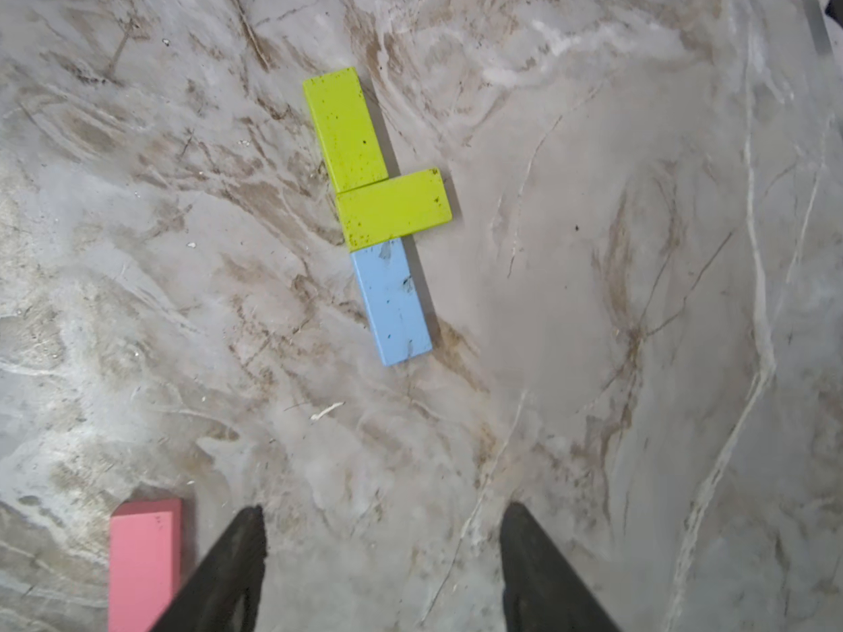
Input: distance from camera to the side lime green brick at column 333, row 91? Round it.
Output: 24 centimeters.
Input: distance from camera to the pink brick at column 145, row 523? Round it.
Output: 22 centimeters.
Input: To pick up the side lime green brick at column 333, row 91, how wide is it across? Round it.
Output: 3 centimeters.
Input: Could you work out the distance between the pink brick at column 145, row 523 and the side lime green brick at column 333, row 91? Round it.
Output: 22 centimeters.
